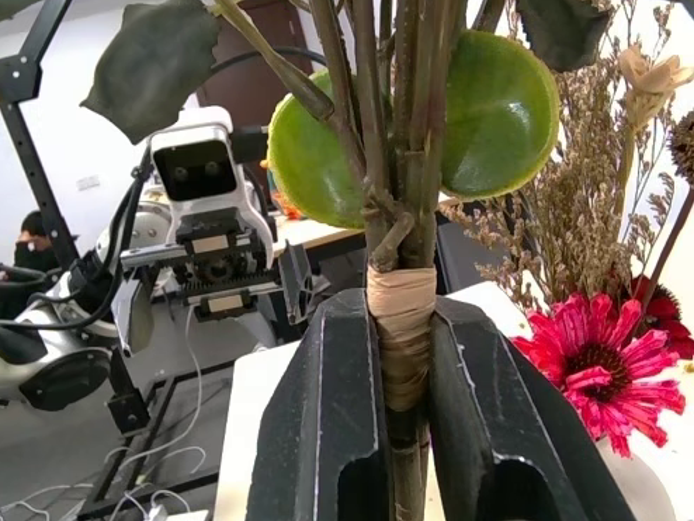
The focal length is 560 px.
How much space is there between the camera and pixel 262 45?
0.10 m

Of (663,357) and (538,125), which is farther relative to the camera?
(663,357)

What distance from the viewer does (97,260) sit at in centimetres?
38.4

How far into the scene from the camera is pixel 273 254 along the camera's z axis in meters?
0.33

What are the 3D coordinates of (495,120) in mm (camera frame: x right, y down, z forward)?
(23, -22, 86)

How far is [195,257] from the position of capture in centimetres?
30.9

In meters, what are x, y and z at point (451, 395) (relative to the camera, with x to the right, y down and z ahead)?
(0.014, 0.018, 0.073)

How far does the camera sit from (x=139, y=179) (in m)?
0.34

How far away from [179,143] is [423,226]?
0.24 m

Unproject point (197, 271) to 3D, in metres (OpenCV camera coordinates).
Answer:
(-0.084, 0.006, 0.313)

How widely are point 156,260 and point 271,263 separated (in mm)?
64

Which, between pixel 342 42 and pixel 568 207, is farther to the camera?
pixel 568 207

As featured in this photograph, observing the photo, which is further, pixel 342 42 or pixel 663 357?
pixel 663 357

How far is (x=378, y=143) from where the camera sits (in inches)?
3.26

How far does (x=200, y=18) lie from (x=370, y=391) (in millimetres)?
65

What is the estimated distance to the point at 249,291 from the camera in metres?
0.32

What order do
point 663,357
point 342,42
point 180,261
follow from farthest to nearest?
point 180,261
point 663,357
point 342,42

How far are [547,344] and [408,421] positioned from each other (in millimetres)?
133

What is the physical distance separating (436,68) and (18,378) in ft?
1.39

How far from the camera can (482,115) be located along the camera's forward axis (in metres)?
0.09

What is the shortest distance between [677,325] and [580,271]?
40 mm

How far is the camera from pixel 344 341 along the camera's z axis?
0.254 ft

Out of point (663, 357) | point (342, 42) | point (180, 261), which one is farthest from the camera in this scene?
point (180, 261)
